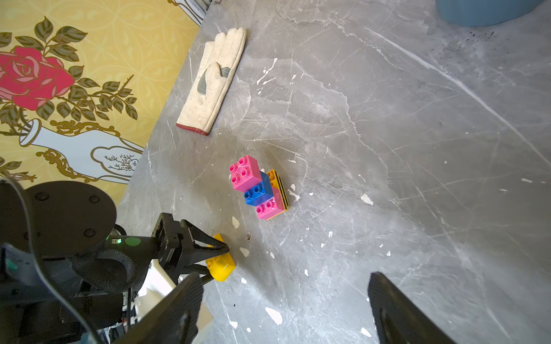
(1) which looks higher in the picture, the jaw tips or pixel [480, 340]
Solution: The jaw tips
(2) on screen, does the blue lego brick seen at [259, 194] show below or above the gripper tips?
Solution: Above
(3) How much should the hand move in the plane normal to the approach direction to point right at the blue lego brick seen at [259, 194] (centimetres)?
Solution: 3.0 left / 4.3 down
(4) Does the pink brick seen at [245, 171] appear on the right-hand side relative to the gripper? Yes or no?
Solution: No
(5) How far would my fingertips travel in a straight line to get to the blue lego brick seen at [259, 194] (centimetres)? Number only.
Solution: 15.3
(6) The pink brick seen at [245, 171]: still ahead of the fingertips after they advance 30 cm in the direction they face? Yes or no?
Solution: No
